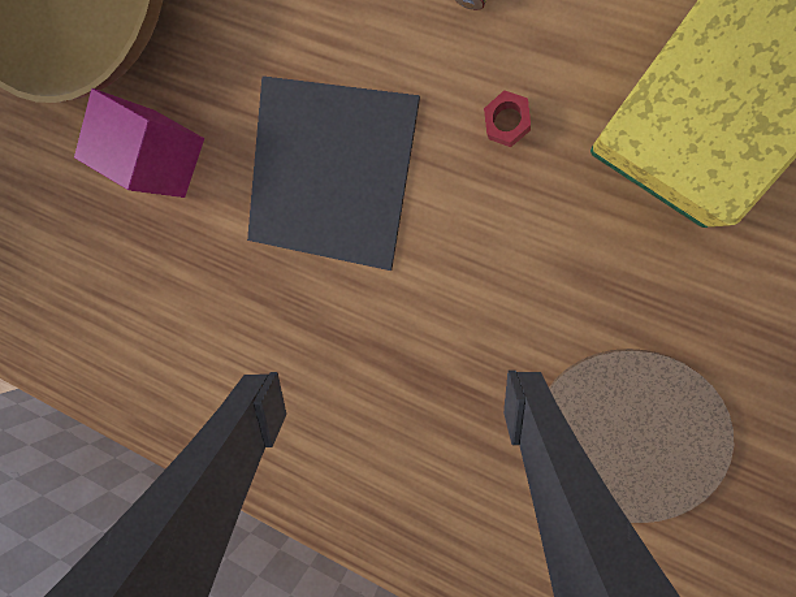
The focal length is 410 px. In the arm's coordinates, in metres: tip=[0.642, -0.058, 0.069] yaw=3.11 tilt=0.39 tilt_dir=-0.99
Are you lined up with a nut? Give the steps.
Nut: pixel (505, 104)
Spot straight below the gripper: (450, 328)
Error right in the image ≈ 0.027 m
Error up in the image ≈ 0.105 m
Image right, in the arm's axes = (cos(yaw), sin(yaw)) = (cos(3.11), sin(3.11)) = (-1.000, 0.032)
Image up, in the arm's axes = (-sin(yaw), cos(yaw)) = (-0.032, -1.000)
Move = error right × image right + error up × image up = 0.027 × (-1.000, 0.032) + 0.105 × (-0.032, -1.000) = (-0.030, -0.104) m
Goal = tip + move = (0.642, -0.058) + (-0.030, -0.104) = (0.612, -0.162) m
Length of the move = √((-0.030)² + (-0.104)²) = 0.108 m
Lined up (within 0.02 m)? 0.108 ≥ 0.02, so no
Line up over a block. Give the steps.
Block: pixel (137, 146)
Spot straight below the gripper: (450, 328)
Error right in the image ≈ -0.146 m
Error up in the image ≈ 0.091 m
Image right, in the arm's axes = (cos(yaw), sin(yaw)) = (cos(3.11), sin(3.11)) = (-1.000, 0.032)
Image up, in the arm's axes = (-sin(yaw), cos(yaw)) = (-0.032, -1.000)
Move = error right × image right + error up × image up = -0.146 × (-1.000, 0.032) + 0.091 × (-0.032, -1.000) = (0.143, -0.096) m
Goal = tip + move = (0.642, -0.058) + (0.143, -0.096) = (0.785, -0.154) m
Length of the move = √(0.143² + (-0.096)²) = 0.172 m
Already lined up (within 0.02 m)? 0.172 ≥ 0.02, so no
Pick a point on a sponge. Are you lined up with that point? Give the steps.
Sponge: pixel (751, 82)
Spot straight below the gripper: (450, 328)
Error right in the image ≈ 0.113 m
Error up in the image ≈ 0.098 m
Image right, in the arm's axes = (cos(yaw), sin(yaw)) = (cos(3.11), sin(3.11)) = (-1.000, 0.032)
Image up, in the arm's axes = (-sin(yaw), cos(yaw)) = (-0.032, -1.000)
Move = error right × image right + error up × image up = 0.113 × (-1.000, 0.032) + 0.098 × (-0.032, -1.000) = (-0.116, -0.094) m
Goal = tip + move = (0.642, -0.058) + (-0.116, -0.094) = (0.526, -0.152) m
Length of the move = √((-0.116)² + (-0.094)²) = 0.149 m
Lined up (within 0.02 m)? 0.149 ≥ 0.02, so no
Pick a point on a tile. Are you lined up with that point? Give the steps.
Tile: pixel (331, 169)
Spot straight below the gripper: (450, 328)
Error right in the image ≈ -0.062 m
Error up in the image ≈ 0.082 m
Image right, in the arm's axes = (cos(yaw), sin(yaw)) = (cos(3.11), sin(3.11)) = (-1.000, 0.032)
Image up, in the arm's axes = (-sin(yaw), cos(yaw)) = (-0.032, -1.000)
Move = error right × image right + error up × image up = -0.062 × (-1.000, 0.032) + 0.082 × (-0.032, -1.000) = (0.059, -0.084) m
Goal = tip + move = (0.642, -0.058) + (0.059, -0.084) = (0.701, -0.142) m
Length of the move = √(0.059² + (-0.084)²) = 0.103 m
Lined up (within 0.02 m)? 0.103 ≥ 0.02, so no
